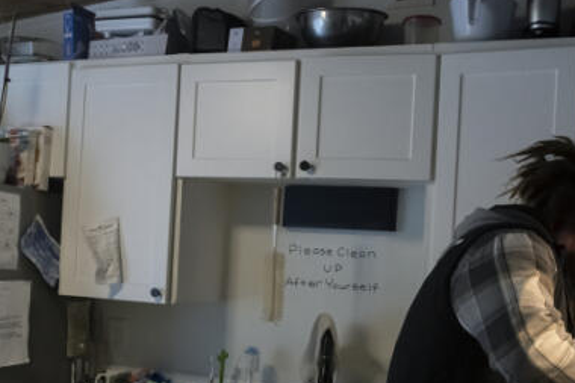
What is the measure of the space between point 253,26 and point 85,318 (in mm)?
1288

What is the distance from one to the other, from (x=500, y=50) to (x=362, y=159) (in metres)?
0.52

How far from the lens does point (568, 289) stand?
1.64 meters

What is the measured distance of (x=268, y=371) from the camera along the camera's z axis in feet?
9.54

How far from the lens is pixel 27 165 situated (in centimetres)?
294

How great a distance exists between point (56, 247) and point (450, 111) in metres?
1.51

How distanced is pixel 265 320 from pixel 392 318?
19.5 inches

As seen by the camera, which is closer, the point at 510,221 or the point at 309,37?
the point at 510,221

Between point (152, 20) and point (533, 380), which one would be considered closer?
point (533, 380)

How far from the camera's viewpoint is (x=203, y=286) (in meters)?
2.93

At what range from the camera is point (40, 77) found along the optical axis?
3.05 metres

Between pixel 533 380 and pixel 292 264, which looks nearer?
pixel 533 380

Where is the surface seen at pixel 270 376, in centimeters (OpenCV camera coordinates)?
(-6, 68, 290)

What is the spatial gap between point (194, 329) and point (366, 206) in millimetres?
865

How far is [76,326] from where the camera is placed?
3.07 metres

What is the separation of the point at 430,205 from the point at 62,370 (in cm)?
157

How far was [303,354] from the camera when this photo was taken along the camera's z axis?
286 centimetres

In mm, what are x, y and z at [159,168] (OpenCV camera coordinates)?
(-439, -76, 2795)

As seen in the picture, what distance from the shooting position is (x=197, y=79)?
2.76 meters

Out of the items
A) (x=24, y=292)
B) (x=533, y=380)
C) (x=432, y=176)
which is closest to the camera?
(x=533, y=380)

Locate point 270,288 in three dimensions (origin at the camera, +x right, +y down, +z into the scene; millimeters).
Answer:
(-63, 357, 2912)

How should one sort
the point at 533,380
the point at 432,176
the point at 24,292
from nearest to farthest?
the point at 533,380 → the point at 432,176 → the point at 24,292

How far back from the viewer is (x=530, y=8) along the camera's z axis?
2.37 m
